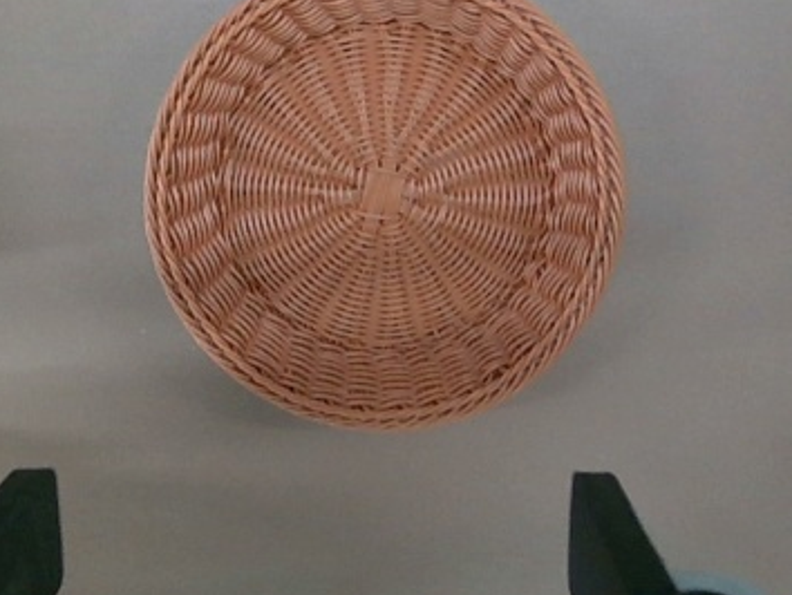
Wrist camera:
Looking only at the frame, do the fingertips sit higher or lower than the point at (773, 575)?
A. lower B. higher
B
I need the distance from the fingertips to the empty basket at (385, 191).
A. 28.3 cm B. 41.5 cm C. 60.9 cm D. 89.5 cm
B
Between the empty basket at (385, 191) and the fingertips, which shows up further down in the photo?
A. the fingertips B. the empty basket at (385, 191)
A
